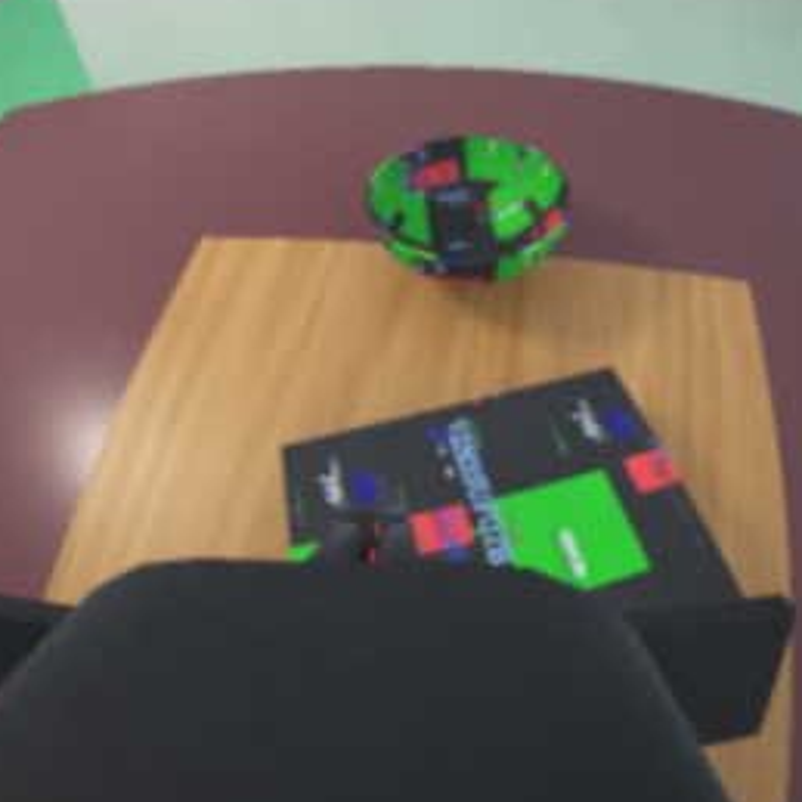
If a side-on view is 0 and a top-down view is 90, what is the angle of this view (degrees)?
57
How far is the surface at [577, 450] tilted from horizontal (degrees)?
11
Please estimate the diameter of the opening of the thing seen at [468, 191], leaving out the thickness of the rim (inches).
3
